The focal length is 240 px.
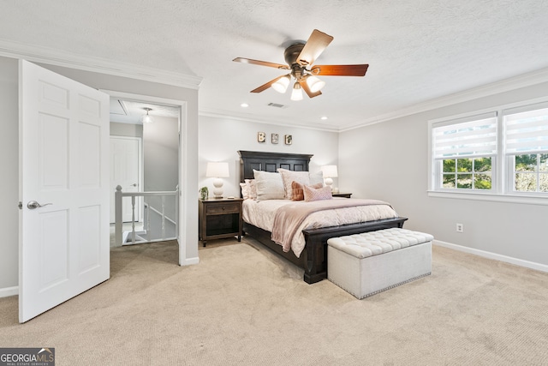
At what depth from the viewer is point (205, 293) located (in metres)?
2.35

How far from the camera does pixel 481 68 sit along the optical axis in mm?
2797

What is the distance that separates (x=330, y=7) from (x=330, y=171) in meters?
3.92

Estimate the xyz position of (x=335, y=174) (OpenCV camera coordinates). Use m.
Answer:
(1.42, -0.20, 5.47)

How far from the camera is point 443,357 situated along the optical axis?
1518mm

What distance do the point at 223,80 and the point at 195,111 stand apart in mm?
559

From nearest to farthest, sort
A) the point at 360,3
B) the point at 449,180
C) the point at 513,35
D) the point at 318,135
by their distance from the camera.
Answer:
the point at 360,3, the point at 513,35, the point at 449,180, the point at 318,135

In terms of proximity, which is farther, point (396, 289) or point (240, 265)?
point (240, 265)

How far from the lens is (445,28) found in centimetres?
206

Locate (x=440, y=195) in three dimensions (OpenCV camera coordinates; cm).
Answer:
(279, 20, 396)

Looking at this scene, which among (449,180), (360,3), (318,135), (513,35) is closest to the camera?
(360,3)

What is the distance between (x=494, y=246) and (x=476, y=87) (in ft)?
7.44

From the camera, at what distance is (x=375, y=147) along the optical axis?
5074mm

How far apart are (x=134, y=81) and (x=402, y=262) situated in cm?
368

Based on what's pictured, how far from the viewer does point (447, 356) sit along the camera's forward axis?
60.3 inches

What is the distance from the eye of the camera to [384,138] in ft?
16.0

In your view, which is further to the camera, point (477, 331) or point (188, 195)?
point (188, 195)

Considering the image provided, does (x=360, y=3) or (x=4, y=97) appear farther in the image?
(x=4, y=97)

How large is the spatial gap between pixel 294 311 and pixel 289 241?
0.87 metres

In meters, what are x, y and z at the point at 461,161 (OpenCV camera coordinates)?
(3.03, -0.35, 3.83)

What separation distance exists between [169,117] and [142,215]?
253 cm

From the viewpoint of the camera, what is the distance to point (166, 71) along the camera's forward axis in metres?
2.90

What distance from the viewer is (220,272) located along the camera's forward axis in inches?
113
